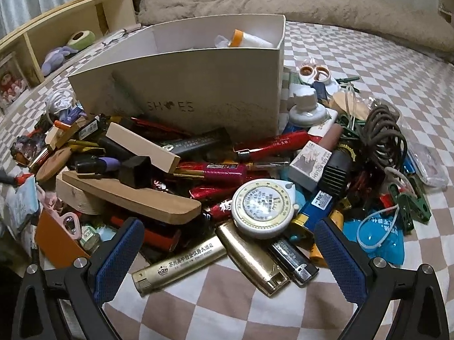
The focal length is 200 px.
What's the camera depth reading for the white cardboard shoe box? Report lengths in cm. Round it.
20
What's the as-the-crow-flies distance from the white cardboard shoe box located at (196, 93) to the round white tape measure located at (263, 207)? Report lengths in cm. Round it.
13
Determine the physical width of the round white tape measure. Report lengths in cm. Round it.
5
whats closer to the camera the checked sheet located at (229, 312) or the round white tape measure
checked sheet
